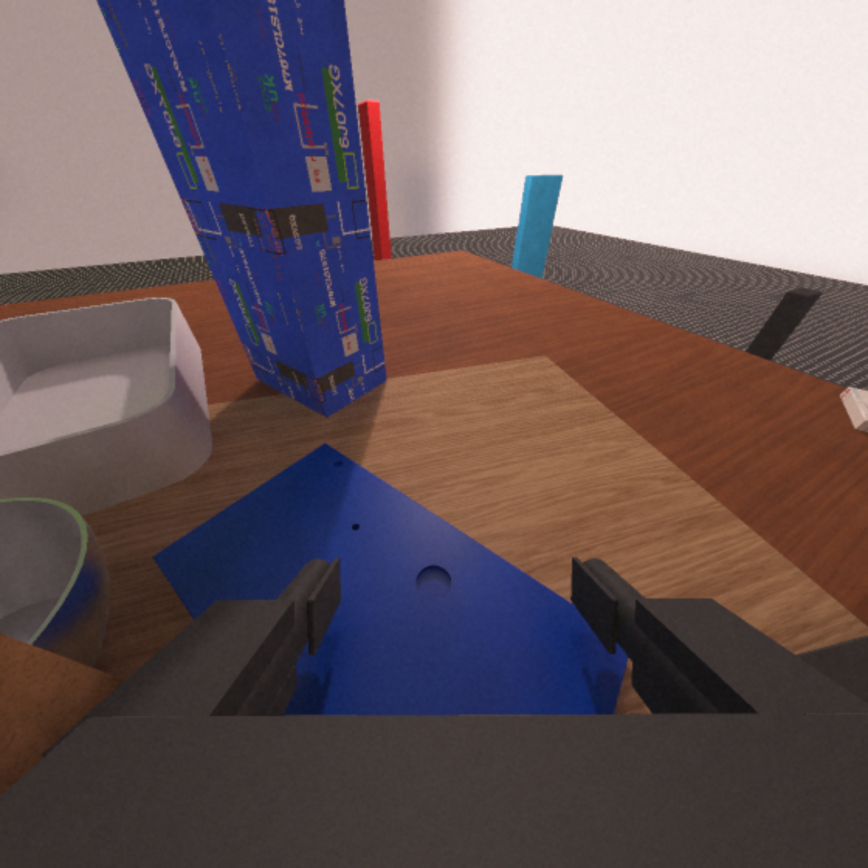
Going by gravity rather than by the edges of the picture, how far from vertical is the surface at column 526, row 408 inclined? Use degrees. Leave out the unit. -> 90
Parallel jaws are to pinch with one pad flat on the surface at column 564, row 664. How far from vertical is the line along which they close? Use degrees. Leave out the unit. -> 0
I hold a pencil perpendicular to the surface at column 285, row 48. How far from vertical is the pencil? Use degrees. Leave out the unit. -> 90
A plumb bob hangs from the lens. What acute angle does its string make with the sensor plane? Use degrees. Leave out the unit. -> 41
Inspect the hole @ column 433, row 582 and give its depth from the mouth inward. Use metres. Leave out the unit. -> 0.003
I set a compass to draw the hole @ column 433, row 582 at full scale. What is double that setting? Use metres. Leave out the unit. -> 0.017
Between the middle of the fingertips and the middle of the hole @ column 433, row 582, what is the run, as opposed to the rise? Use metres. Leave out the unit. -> 0.012
